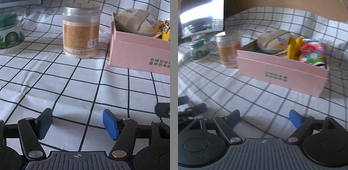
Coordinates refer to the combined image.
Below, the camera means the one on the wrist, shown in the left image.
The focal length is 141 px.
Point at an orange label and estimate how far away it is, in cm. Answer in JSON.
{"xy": [81, 33], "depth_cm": 24.3}
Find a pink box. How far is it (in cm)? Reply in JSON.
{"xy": [152, 54], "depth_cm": 21.5}
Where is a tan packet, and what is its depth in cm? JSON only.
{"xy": [133, 20], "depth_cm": 25.0}
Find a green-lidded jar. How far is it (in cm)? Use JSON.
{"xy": [7, 35], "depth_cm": 26.3}
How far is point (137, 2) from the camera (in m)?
0.366
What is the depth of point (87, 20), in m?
0.234
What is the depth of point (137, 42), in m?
0.212
